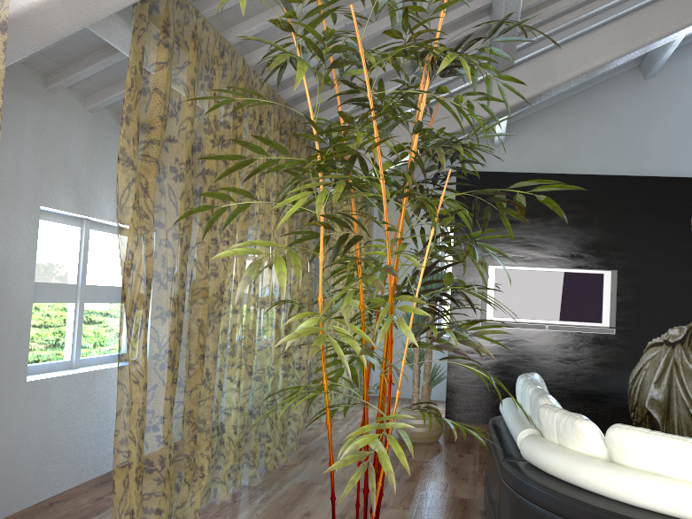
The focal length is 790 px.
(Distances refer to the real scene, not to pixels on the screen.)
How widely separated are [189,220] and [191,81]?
2.49 metres

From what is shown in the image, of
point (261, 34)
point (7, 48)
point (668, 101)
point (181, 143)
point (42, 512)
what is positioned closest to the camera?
point (7, 48)

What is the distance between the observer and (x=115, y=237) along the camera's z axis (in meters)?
5.42

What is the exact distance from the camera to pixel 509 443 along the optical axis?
397cm

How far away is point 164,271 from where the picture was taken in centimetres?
726

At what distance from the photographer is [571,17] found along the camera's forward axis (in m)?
6.70

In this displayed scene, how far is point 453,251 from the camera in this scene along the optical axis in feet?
9.01

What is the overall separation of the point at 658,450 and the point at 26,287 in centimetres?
313

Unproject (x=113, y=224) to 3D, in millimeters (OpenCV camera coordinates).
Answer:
(-1533, -232, 5236)

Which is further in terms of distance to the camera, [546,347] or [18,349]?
[546,347]

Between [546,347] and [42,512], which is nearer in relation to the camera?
[42,512]

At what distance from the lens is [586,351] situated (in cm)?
787

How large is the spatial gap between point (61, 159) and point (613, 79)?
7338 millimetres

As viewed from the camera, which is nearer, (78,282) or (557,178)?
(78,282)

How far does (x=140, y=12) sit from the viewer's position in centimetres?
968

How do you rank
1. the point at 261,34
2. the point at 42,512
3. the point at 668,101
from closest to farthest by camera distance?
the point at 42,512 < the point at 261,34 < the point at 668,101

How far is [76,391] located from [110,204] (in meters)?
1.17

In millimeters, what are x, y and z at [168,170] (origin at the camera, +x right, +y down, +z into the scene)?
(-1708, -860, 7623)

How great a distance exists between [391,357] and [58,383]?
267 centimetres

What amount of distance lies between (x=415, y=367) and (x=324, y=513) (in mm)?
2652

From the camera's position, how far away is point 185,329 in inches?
295

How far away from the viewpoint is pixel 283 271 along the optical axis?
7.31ft

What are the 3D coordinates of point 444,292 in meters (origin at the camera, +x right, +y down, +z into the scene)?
(0.31, 0.11, 2.50)
